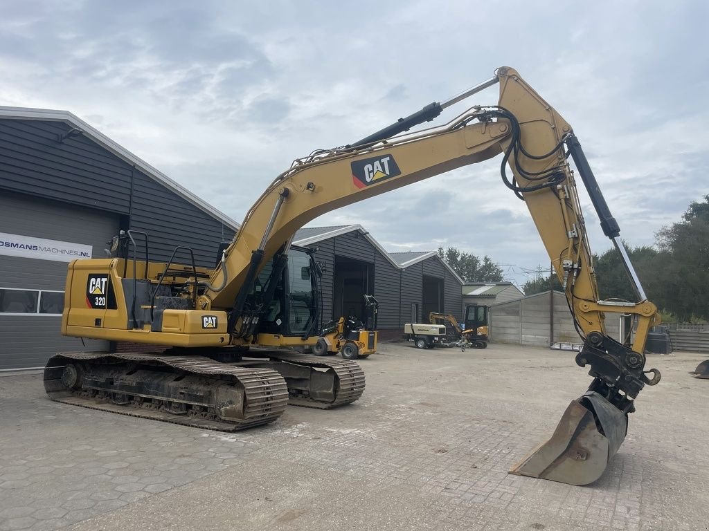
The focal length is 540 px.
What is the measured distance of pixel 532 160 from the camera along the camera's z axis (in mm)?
6309

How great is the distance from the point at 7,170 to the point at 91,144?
72.6 inches

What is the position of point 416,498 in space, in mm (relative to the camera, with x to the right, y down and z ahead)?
(529, 1988, 4586)

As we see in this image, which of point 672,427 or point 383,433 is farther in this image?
point 672,427

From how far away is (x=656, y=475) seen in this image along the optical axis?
5.57 m

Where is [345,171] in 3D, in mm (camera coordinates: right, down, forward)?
(-130, -1302, 7461)

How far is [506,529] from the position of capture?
3.98 metres

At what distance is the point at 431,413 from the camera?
864cm

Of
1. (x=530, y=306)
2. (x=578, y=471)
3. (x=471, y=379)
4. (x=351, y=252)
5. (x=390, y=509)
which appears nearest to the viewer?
(x=390, y=509)

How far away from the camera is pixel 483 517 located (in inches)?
166

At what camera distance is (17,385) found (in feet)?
32.1

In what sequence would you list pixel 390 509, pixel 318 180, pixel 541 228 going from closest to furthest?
1. pixel 390 509
2. pixel 541 228
3. pixel 318 180

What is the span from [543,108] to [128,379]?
6.91m

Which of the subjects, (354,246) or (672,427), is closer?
(672,427)

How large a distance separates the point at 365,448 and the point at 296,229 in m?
3.48

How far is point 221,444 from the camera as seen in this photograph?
6.16m

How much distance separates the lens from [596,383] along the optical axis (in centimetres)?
572

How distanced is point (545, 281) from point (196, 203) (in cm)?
5923

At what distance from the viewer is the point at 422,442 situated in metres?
6.59

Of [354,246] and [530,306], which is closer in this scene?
[354,246]

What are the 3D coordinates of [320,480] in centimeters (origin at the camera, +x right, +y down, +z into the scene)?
(-31, 199, 496)

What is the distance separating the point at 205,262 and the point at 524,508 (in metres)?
11.5

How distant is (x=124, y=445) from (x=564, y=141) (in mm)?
6053
